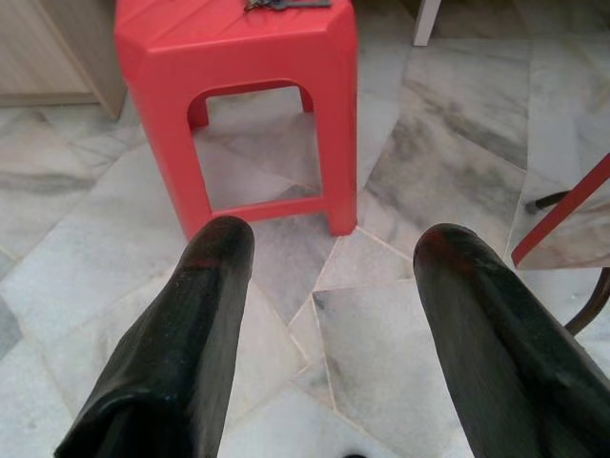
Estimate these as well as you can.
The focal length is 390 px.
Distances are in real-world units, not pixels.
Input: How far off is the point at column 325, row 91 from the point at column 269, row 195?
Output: 39.5 cm
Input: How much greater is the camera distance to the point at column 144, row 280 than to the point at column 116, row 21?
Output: 33.6 cm
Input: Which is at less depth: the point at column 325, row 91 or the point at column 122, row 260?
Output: The point at column 325, row 91
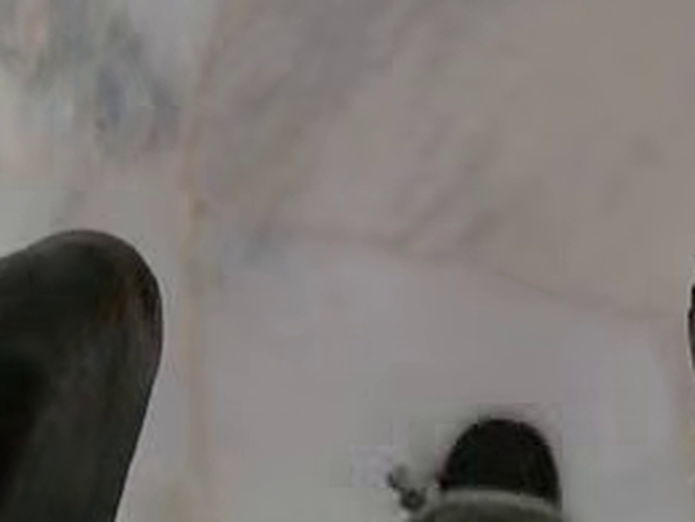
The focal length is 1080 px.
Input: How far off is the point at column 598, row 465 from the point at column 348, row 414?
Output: 15.1 cm
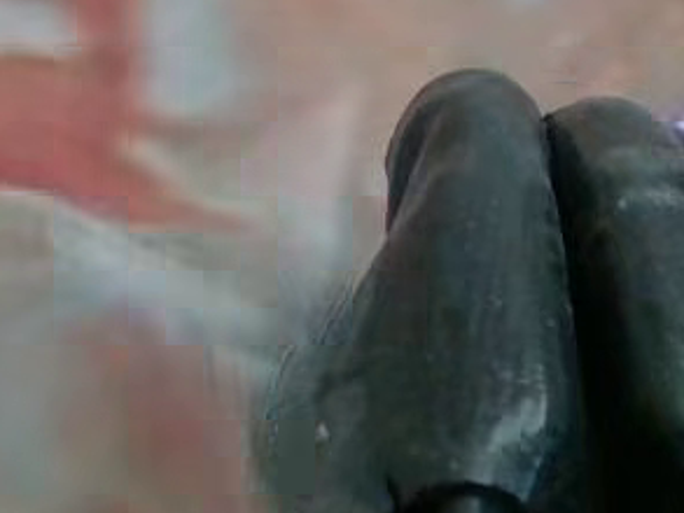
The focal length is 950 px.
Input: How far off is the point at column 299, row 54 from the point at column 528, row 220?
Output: 11.2 cm
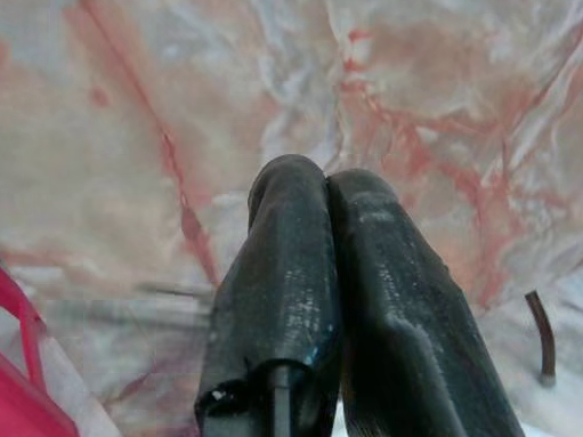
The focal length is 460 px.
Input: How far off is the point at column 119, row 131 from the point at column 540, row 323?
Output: 70.8 cm
